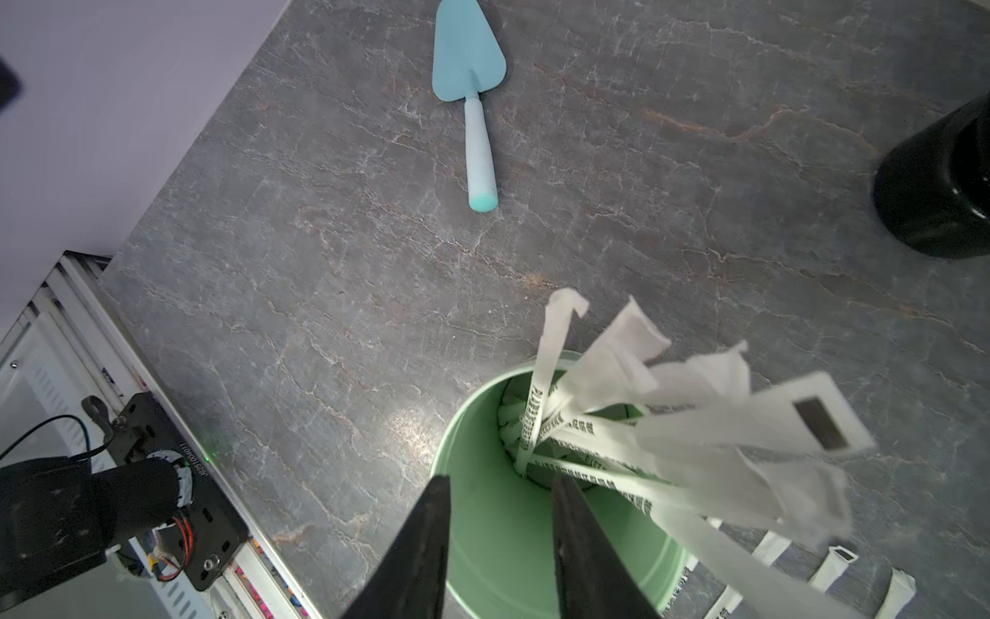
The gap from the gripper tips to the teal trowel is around 35.3 centimetres.
